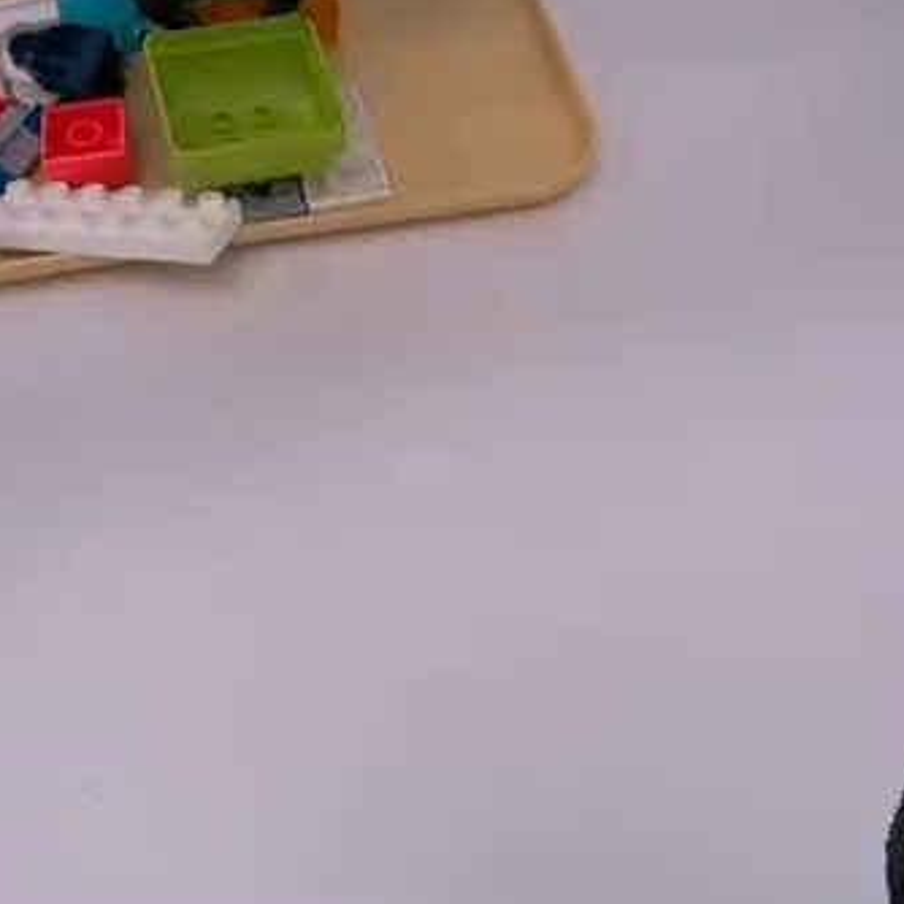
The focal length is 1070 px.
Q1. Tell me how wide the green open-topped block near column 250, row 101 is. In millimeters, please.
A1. 66 mm

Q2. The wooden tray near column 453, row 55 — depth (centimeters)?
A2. 46.6 cm

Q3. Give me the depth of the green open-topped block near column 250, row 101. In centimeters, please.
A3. 40.8 cm

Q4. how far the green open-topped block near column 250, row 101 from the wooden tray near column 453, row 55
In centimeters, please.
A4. 10.7 cm

